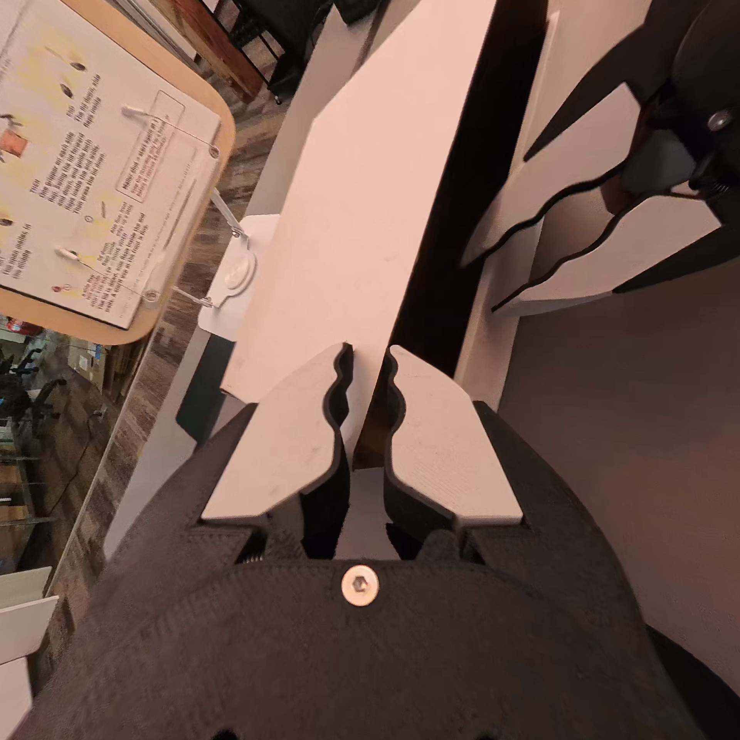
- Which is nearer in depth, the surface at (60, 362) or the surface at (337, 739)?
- Comparing the surface at (60, 362) with the surface at (337, 739), the nearer to the camera is the surface at (337, 739).
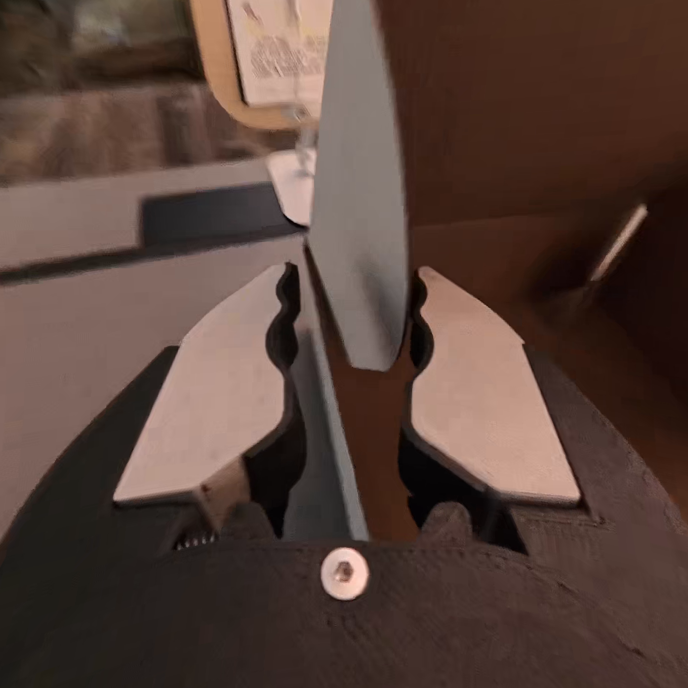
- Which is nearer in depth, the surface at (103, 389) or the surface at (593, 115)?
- Comparing the surface at (103, 389) with the surface at (593, 115), the nearer to the camera is the surface at (593, 115).
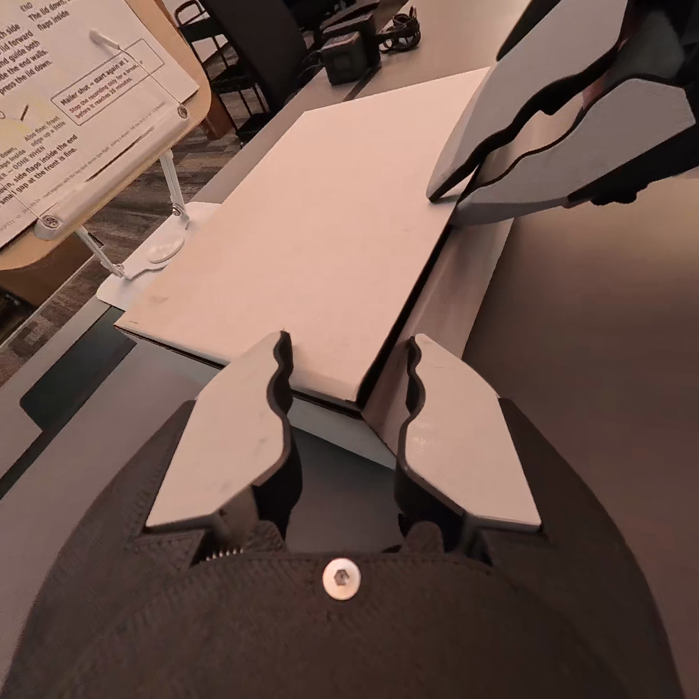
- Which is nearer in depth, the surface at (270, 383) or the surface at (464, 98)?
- Comparing the surface at (270, 383) with the surface at (464, 98), the nearer to the camera is the surface at (270, 383).
